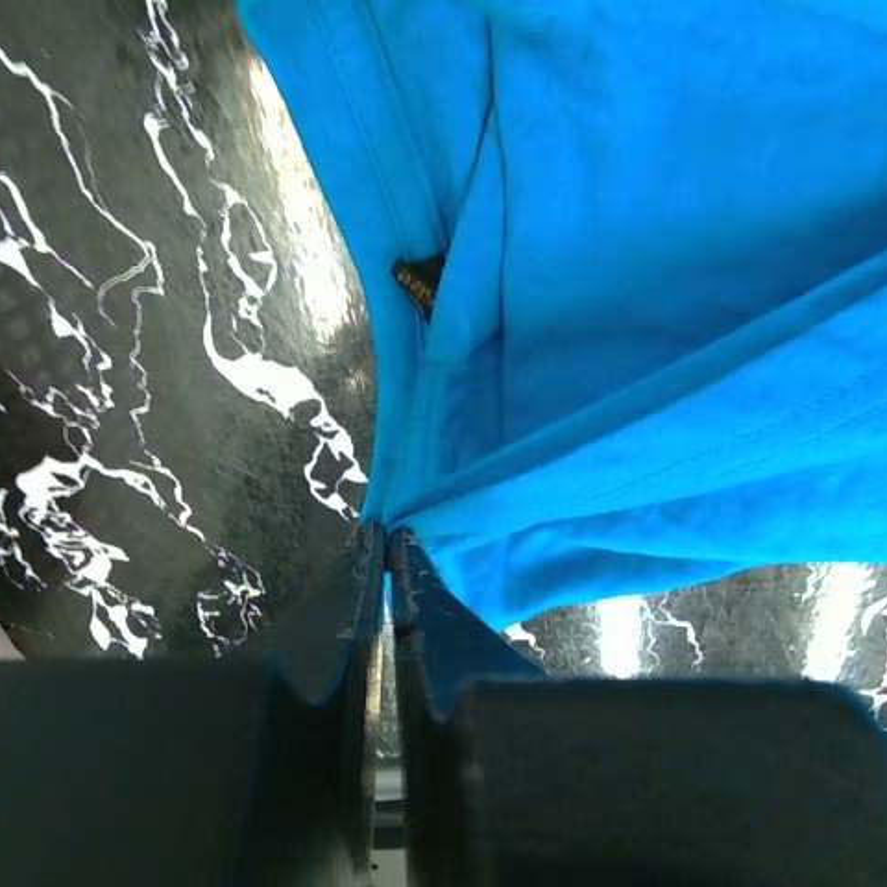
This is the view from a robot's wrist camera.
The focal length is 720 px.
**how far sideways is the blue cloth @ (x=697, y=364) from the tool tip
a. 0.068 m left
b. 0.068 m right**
b.

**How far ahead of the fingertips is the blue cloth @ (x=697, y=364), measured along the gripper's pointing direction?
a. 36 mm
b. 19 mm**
a.

